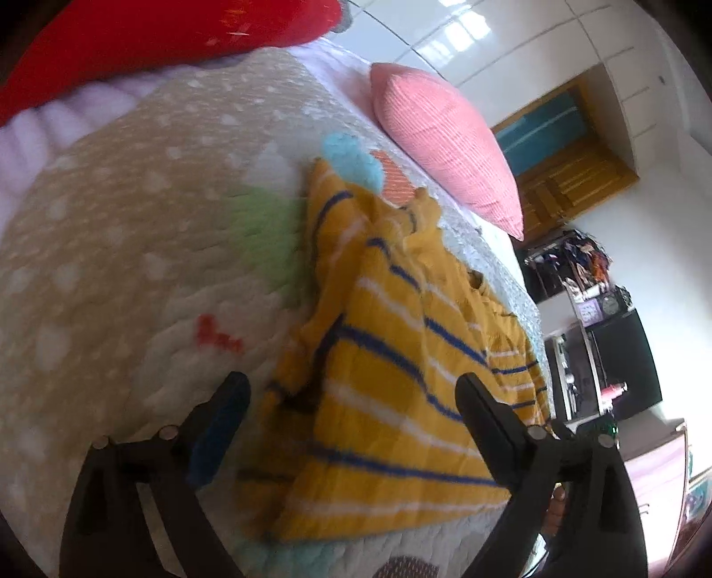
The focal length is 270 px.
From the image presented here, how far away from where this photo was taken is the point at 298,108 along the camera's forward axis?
239 millimetres

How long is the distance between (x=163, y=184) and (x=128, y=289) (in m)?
0.064

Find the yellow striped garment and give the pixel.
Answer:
(400, 355)

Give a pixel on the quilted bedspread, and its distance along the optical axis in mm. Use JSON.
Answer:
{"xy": [133, 245], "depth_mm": 93}

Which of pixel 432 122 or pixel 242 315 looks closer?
pixel 242 315

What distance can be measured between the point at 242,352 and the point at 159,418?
51 mm

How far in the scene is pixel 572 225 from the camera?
1966 mm

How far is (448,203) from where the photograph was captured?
452mm

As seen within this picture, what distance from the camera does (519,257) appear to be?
88.76 inches

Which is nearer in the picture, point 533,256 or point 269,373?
point 269,373

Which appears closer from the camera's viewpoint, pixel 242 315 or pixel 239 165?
pixel 242 315

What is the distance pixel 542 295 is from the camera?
1.899 m

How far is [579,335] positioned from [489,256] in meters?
1.575

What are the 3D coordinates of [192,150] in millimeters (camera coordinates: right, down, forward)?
(-103, -93, 134)

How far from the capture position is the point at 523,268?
216.0cm

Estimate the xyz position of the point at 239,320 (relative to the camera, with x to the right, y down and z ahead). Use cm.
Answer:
(-5.5, 1.2, 12.3)

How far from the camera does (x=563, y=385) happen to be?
1.271 meters

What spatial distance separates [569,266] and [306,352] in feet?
8.165

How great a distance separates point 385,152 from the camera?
32.3 cm
